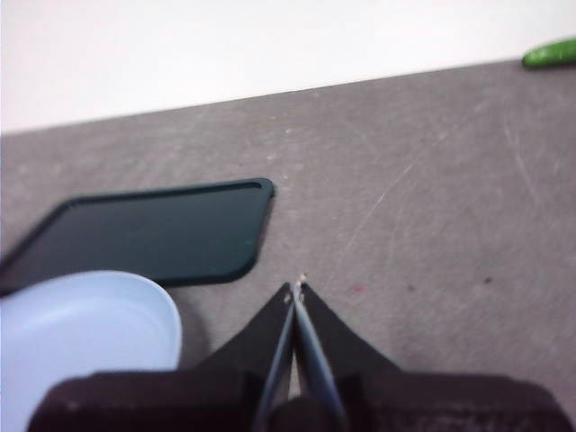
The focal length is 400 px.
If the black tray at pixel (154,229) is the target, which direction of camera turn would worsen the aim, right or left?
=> right
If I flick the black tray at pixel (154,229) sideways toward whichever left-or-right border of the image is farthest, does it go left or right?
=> right
